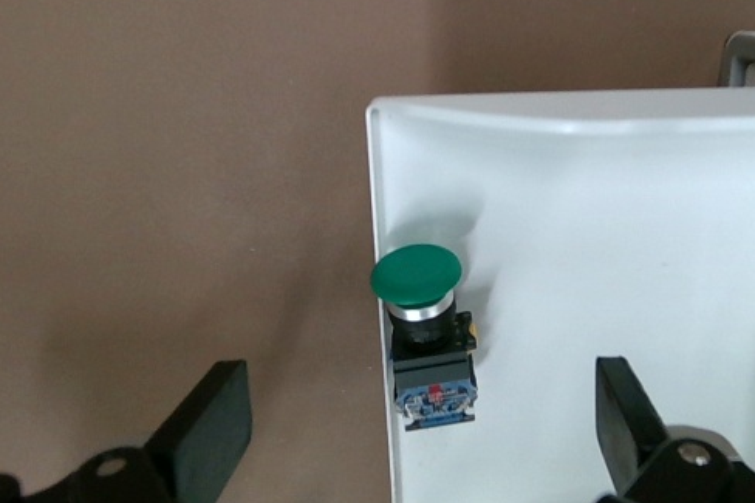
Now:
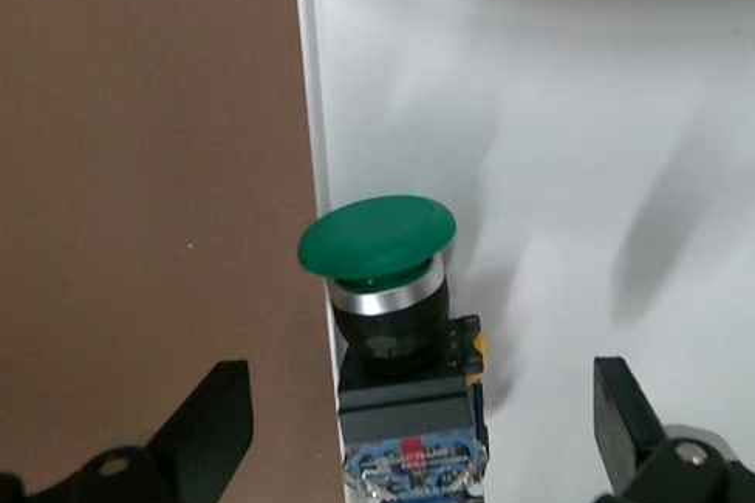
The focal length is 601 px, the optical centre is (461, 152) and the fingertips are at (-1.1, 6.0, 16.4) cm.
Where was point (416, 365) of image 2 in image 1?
[438, 345]
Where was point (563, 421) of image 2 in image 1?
[521, 369]
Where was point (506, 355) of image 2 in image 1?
[487, 331]
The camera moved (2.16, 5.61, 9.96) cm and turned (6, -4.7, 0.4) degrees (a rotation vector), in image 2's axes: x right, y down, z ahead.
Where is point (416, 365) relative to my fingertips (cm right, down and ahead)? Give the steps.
In image 1: (438, 345)
Lens distortion: small
Corrected for the turn = (438, 345) rotated by (-6, 4.7, -0.4) degrees = (489, 417)
Disparity in x = 489 − 416 = 73 px
Pixels from centre = 489 − 461 = 28 px
Depth = (focal length × move right − pixels from centre × move ahead) ÷ disparity = (601 × 2.16 − 28 × 9.96) ÷ 73 = (1298.16 − 278.88) ÷ 73 = 1019.28 ÷ 73 = 14.0 cm
Right of the camera = (x − centre x) × depth ÷ focal length = (416 − 461) × 14.0 ÷ 601 = -1.0 cm
Down from the camera = (y − centre y) × depth ÷ focal length = (365 − 152) × 14.0 ÷ 601 = 5.0 cm
Offset = (right, down, depth) − fingertips = (-1.0, 5.0, 14.0) − (-1.1, 6.0, 16.4) = (0.1, -1.0, -2.4) cm
Is that point where the fingertips would close? maybe
